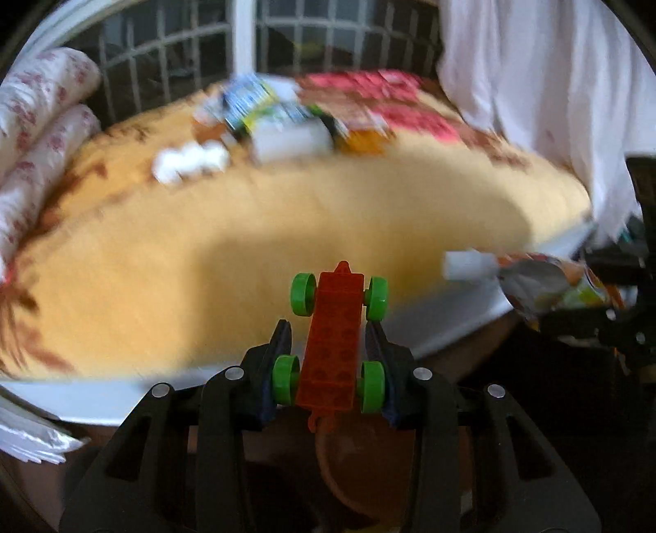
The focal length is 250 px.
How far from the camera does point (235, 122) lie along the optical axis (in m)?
0.258

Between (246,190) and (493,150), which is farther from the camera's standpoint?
(493,150)

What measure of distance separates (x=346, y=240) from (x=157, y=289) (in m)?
0.139

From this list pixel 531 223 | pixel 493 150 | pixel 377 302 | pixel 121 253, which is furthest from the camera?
pixel 493 150

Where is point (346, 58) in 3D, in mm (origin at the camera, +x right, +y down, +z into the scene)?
(59, -733, 662)

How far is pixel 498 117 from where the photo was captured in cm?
50.1

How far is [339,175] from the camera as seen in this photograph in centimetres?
24.3

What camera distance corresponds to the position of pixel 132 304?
13.0 centimetres

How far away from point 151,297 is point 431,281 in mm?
200

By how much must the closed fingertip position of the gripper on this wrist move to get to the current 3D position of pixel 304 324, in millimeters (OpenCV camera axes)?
(-15, 0, 21)

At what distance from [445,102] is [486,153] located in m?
0.411

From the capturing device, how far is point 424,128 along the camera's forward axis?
0.430 m

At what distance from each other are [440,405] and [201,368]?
0.135 metres

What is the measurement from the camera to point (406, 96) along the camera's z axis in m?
0.574

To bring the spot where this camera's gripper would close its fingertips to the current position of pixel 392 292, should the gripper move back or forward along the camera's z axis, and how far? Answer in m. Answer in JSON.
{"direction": "forward", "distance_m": 0.040}

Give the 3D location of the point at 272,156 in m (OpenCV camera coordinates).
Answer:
(-0.056, -0.109, 0.226)

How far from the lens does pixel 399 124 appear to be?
41.8cm

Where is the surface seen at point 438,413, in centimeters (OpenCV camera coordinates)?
(3.3, 4.4, 6.2)

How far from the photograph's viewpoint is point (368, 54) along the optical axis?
666mm

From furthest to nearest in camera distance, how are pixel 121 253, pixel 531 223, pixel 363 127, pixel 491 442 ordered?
pixel 363 127, pixel 531 223, pixel 121 253, pixel 491 442

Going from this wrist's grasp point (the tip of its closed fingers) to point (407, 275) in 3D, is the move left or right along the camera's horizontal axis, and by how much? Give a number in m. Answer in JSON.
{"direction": "right", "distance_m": 0.056}

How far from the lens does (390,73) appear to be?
2.110 ft

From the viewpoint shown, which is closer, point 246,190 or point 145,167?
point 246,190

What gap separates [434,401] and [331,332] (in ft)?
0.166

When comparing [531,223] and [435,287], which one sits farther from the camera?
[531,223]

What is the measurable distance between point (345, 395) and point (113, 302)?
164 millimetres

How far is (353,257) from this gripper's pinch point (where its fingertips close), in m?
0.063
